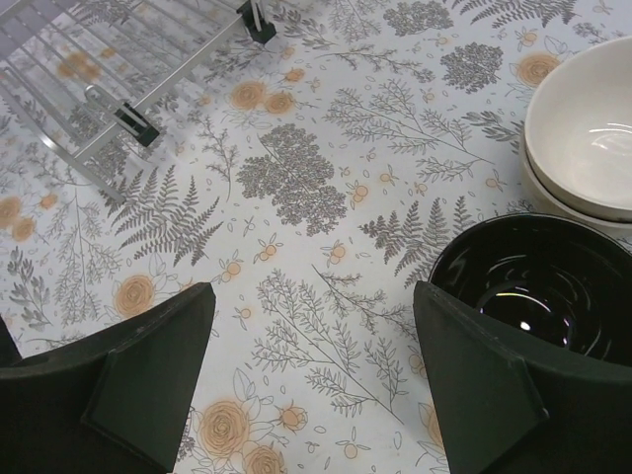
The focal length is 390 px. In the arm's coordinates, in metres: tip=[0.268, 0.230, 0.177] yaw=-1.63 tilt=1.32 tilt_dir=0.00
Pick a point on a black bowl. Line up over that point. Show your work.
Black bowl: at (538, 286)
Going straight down, the gripper lands at: (360, 355)
Gap right in the picture ≈ 0.119 m
Gap up in the picture ≈ 0.032 m
Picture right, in the arm's axes = (cos(yaw), sin(yaw)) = (cos(-1.63), sin(-1.63)) = (-0.059, -0.998)
Picture up, in the arm's axes = (-sin(yaw), cos(yaw)) = (0.998, -0.059)
Move = gap right * picture right + gap up * picture up = 0.119 * (-0.059, -0.998) + 0.032 * (0.998, -0.059) = (0.025, -0.121) m
New position = tip + move = (0.268, 0.230) + (0.025, -0.121) = (0.293, 0.109) m
Distance to move = sqrt(0.025^2 + (-0.121)^2) = 0.124 m
Lined up to begin with (within 0.02 m)? 0.124 >= 0.02, so no
